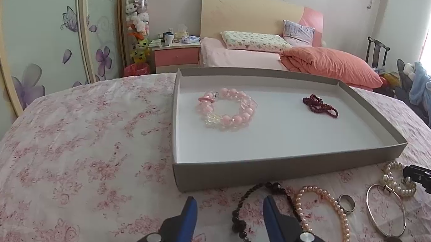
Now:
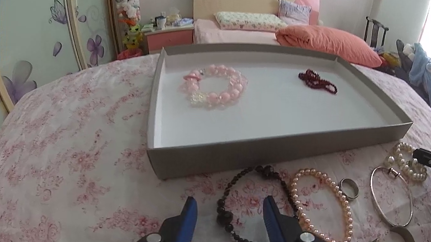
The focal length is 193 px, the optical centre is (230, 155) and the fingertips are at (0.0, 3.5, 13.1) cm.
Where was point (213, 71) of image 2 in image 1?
[225, 94]
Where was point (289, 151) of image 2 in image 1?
[295, 170]
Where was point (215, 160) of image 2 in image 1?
[231, 176]
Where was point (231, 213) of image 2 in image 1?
[244, 222]
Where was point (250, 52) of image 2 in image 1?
[258, 77]
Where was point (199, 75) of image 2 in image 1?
[213, 97]
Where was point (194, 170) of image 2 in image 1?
[210, 184]
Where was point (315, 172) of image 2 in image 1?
[316, 189]
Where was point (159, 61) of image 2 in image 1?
[176, 82]
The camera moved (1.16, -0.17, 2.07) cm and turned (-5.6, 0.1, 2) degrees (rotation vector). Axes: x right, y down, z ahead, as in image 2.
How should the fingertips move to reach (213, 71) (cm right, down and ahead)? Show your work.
Match in image 1: (225, 94)
Lens distortion: small
Without the rotation = (225, 94) rotated by (5.6, -0.1, -2) degrees = (222, 73)
Disparity in x = 222 − 213 = 9 px, too small to triangulate
Estimated depth ≈ 24.7 cm
Right of the camera ≈ -2.3 cm
Down from the camera ≈ -11.5 cm
From the fingertips = (right, down, depth) − fingertips = (-2.3, -11.5, 24.7) − (0.0, 3.5, 13.1) = (-2.3, -15.0, 11.6) cm
Would closing now pinch that exact spot? no
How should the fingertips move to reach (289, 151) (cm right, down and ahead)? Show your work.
Match in image 1: (295, 170)
Lens distortion: small
Without the rotation = (295, 170) rotated by (5.6, -0.1, -2) degrees = (295, 149)
Disparity in x = 295 − 289 = 6 px, too small to triangulate
Estimated depth ≈ 14.9 cm
Right of the camera = (x − centre x) × depth / focal length = (289 − 230) × 14.9 / 193 = 4.6 cm
Down from the camera = (y − centre y) × depth / focal length = (151 − 155) × 14.9 / 193 = -0.3 cm
From the fingertips = (right, down, depth) − fingertips = (4.6, -0.3, 14.9) − (0.0, 3.5, 13.1) = (4.6, -3.8, 1.8) cm
Would closing now pinch that exact spot? no
